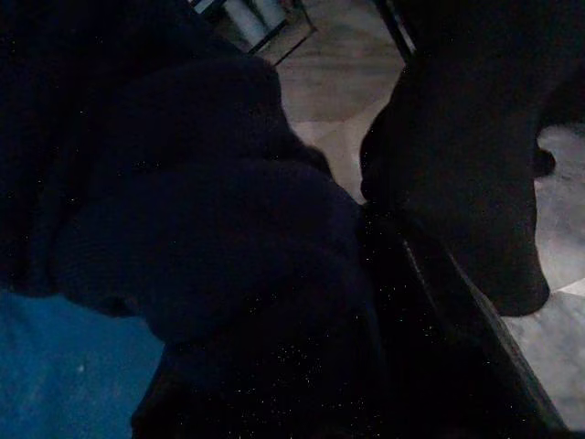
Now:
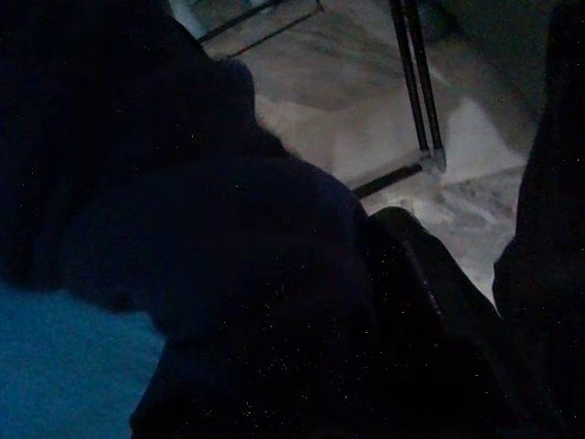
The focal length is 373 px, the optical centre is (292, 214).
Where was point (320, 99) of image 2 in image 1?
[333, 111]
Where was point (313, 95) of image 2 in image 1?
[325, 110]
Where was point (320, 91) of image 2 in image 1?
[332, 105]
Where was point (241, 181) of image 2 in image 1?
moved
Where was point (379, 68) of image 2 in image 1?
[383, 68]
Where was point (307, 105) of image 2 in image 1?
[322, 120]
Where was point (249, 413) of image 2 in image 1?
on the gripper
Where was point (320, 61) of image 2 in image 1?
[325, 77]
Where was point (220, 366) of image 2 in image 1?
on the gripper
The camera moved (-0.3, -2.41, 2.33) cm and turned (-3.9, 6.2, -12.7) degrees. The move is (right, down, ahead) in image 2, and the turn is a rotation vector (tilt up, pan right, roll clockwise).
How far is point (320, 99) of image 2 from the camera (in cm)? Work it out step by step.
Match in image 1: (333, 111)
Lens distortion: small
Corrected for the turn = (333, 111) rotated by (3.9, -6.2, 12.7) degrees = (318, 92)
Disparity in y = 92 - 99 = -7 px, too small to triangulate
Estimated depth ≈ 91.7 cm
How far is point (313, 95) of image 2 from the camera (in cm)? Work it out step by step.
Match in image 1: (325, 110)
Lens distortion: small
Corrected for the turn = (325, 110) rotated by (3.9, -6.2, 12.7) degrees = (310, 89)
Disparity in y = 89 - 95 = -6 px, too small to triangulate
Estimated depth ≈ 92.7 cm
